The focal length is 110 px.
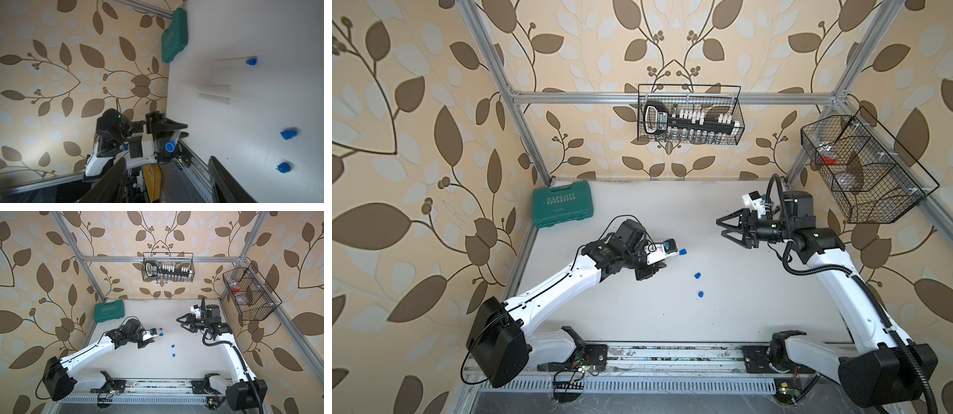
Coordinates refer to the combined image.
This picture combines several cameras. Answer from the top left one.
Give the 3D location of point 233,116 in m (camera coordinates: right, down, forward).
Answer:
(0.209, 0.049, 0.347)

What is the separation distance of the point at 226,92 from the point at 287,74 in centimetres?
14.4

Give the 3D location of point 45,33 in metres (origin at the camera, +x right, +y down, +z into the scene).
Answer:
(-0.618, -0.317, 0.585)

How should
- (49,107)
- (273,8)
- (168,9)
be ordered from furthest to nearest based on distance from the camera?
(168,9)
(49,107)
(273,8)

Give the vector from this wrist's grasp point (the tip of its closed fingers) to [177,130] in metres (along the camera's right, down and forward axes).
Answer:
(0.033, 0.024, 0.196)

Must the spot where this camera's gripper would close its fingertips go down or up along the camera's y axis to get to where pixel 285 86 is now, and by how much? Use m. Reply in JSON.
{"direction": "up", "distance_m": 0.075}

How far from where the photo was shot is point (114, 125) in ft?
0.976

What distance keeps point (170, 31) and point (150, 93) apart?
390 mm

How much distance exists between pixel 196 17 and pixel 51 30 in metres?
0.738

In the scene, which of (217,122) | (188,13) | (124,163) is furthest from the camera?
(188,13)

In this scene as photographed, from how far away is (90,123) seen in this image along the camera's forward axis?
720 mm

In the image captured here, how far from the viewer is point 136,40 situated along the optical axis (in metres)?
0.745

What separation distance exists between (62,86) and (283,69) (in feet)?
3.019

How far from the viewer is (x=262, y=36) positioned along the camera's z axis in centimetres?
27.7

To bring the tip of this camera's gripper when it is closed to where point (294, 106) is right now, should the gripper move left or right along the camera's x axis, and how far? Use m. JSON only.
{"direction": "right", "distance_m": 0.260}

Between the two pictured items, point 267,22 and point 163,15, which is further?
point 163,15

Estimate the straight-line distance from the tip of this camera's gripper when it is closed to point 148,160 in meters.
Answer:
0.528

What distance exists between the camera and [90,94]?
0.694m

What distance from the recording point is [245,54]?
1.031 ft

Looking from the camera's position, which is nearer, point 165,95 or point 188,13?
point 188,13

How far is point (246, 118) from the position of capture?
31.3 cm

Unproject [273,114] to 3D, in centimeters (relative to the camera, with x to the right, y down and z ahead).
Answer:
(24.8, 3.1, 25.8)

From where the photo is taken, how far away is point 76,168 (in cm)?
73.6

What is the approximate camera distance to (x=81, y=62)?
0.655 meters

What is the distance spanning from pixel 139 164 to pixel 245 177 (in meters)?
0.435

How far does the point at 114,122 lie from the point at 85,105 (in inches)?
20.97

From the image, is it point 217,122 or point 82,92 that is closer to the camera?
point 217,122
